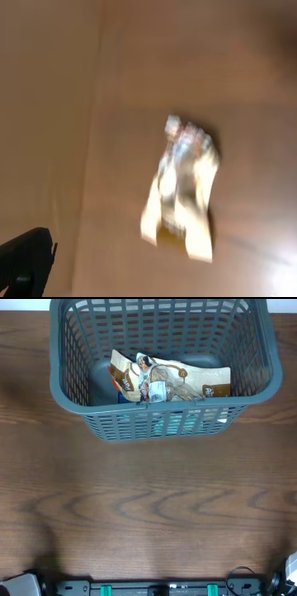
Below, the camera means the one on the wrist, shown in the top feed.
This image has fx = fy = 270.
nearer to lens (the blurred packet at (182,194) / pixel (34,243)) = pixel (34,243)
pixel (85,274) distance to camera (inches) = 23.9
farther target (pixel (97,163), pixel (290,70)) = pixel (97,163)
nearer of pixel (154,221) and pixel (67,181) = pixel (154,221)
